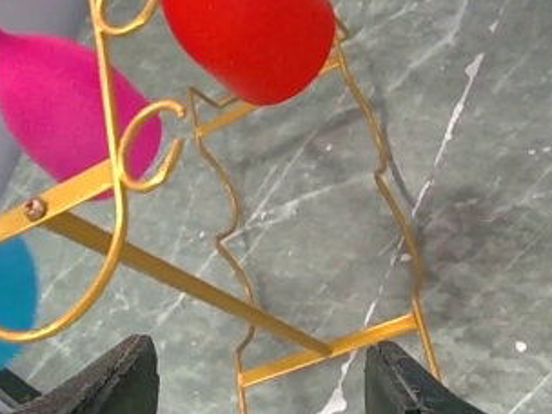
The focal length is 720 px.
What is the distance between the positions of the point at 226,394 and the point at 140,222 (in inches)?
8.15

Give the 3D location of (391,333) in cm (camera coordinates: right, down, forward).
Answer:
(8.6, 9.5, 52.8)

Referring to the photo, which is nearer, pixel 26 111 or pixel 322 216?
pixel 26 111

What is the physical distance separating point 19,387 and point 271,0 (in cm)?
51.0

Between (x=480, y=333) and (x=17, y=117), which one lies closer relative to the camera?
(x=17, y=117)

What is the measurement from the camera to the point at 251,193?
0.652 metres

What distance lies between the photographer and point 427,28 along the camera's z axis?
61.4cm

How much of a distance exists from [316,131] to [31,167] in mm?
375

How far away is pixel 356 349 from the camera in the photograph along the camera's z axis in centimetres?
54.4

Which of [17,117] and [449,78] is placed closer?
[17,117]

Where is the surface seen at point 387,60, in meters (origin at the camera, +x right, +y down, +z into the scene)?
(0.096, -0.124, 0.624)

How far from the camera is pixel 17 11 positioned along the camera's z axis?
0.848 meters

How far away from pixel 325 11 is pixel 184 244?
0.306m

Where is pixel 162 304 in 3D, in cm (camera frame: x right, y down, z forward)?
(-10.6, 9.1, 66.3)

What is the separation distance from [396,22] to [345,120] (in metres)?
0.097

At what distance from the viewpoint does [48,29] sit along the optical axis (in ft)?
2.891

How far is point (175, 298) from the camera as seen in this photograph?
25.90 inches

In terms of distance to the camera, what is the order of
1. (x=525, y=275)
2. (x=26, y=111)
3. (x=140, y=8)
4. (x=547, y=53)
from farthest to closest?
(x=140, y=8), (x=547, y=53), (x=525, y=275), (x=26, y=111)

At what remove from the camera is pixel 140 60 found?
79.3cm

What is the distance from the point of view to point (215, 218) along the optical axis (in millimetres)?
664

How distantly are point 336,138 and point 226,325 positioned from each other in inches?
7.42

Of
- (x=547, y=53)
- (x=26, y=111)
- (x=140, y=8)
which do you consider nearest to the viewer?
(x=26, y=111)

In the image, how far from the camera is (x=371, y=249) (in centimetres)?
57.1
